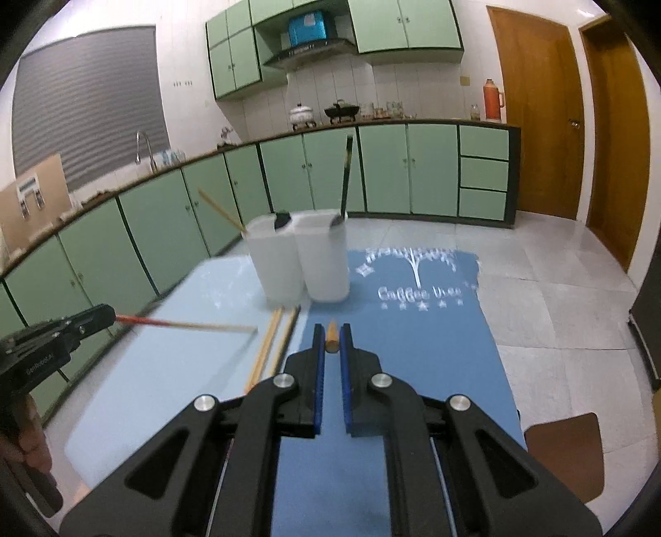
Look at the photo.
The spot at (x=421, y=245) and the spot at (x=361, y=115): which one is nearer to the camera?
A: the spot at (x=421, y=245)
B: the spot at (x=361, y=115)
A
the depth at the spot at (x=411, y=146)?
A: 1.6 m
B: 2.4 m
C: 5.8 m
D: 3.7 m
A
The spot at (x=281, y=343) is how far from the camera?
A: 0.2 m
B: 0.3 m
B
